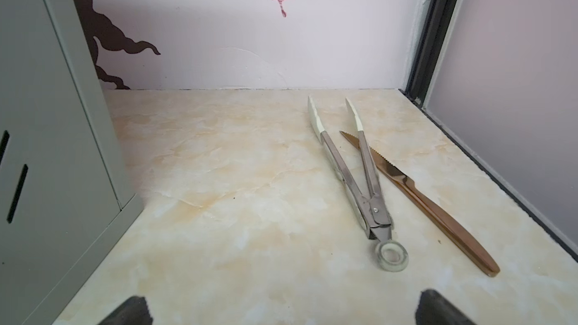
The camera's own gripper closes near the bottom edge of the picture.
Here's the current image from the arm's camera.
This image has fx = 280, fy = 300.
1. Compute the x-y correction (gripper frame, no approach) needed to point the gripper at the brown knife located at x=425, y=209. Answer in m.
right 0.140 / down 0.081
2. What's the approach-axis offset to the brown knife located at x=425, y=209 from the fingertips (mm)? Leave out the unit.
151
